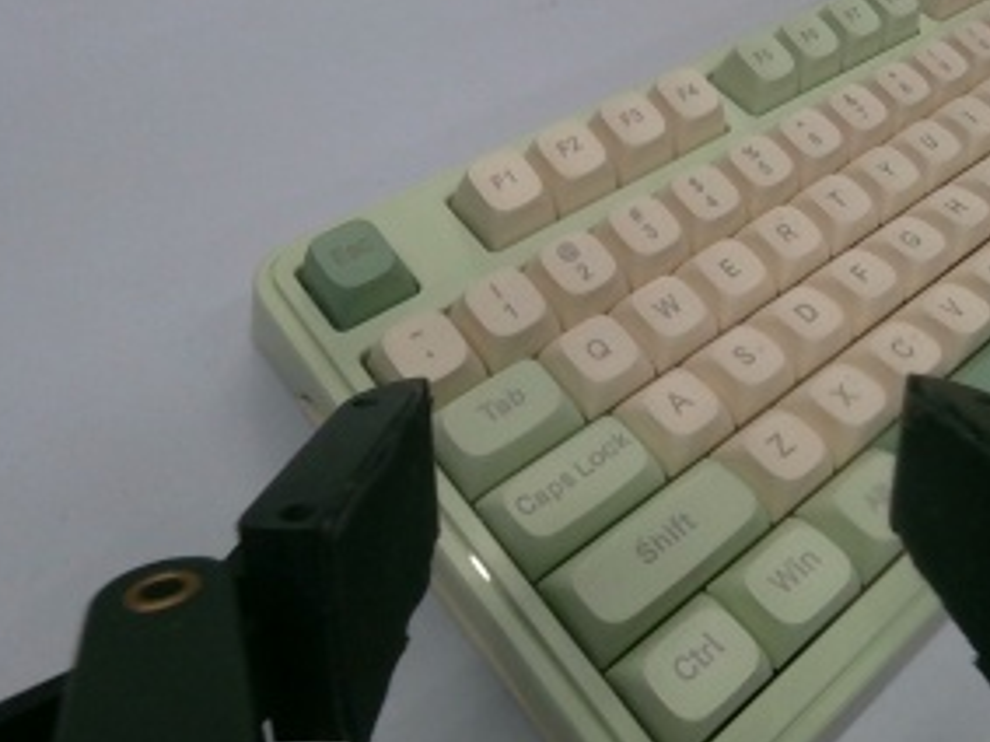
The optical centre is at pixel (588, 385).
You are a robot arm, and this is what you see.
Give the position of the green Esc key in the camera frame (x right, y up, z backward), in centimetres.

-4.6, 2.1, -15.2

